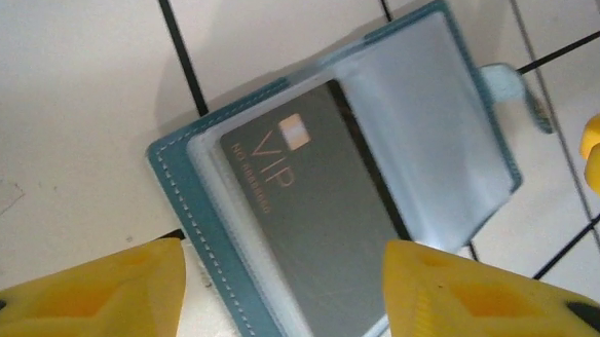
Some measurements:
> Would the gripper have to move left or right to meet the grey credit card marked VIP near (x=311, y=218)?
My answer: right.
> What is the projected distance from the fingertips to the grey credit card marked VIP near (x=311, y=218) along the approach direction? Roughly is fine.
4 cm ahead.
